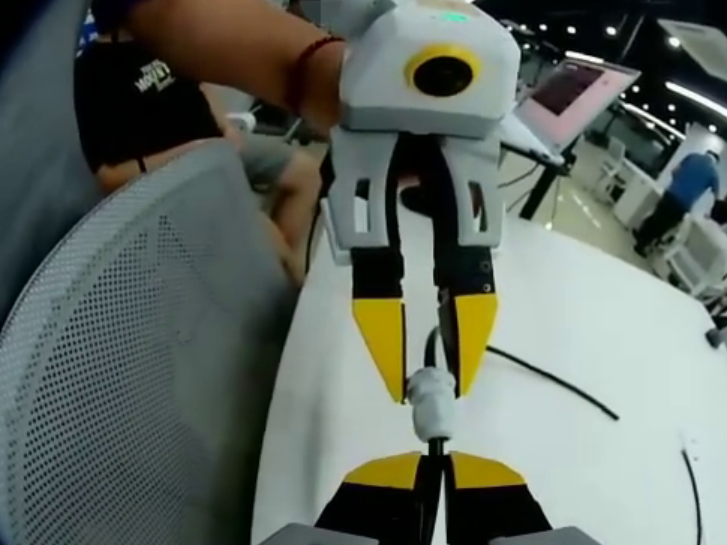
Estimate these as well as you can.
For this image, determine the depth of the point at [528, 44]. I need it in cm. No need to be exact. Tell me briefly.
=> It's 371 centimeters away.
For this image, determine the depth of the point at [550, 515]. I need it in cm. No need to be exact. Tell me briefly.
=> It's 19 centimeters away.
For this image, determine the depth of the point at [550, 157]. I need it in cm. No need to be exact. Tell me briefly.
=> It's 46 centimeters away.
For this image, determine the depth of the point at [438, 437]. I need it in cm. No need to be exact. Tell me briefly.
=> It's 11 centimeters away.
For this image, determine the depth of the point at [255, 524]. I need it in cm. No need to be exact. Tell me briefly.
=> It's 16 centimeters away.
